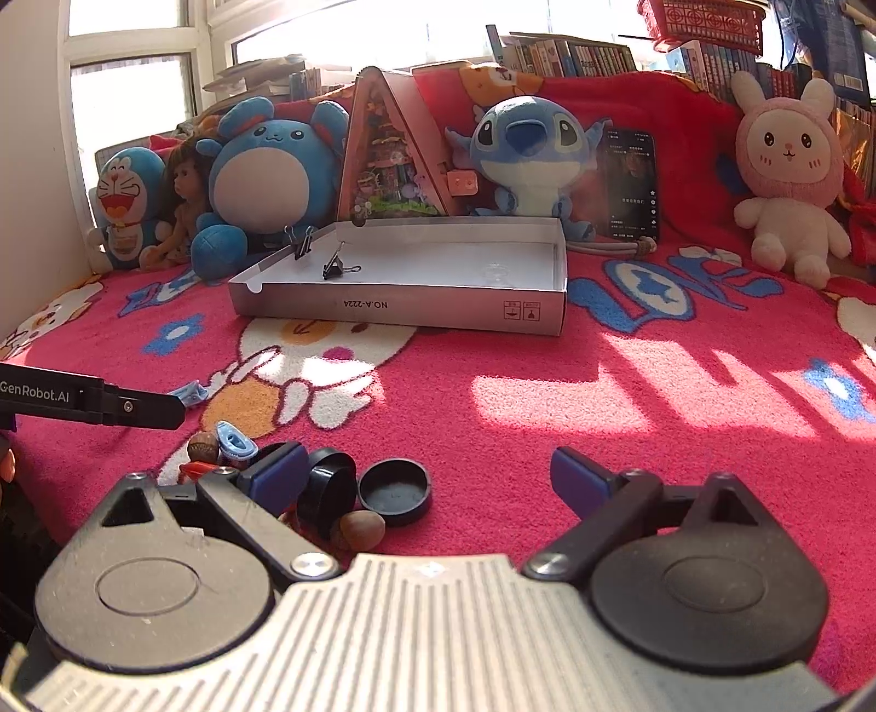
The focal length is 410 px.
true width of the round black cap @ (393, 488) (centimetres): 3
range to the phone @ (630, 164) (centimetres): 46
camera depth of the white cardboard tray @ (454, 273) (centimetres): 40
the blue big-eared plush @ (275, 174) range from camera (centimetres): 49
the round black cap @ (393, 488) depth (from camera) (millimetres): 179
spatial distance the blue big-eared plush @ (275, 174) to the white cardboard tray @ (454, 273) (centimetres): 30
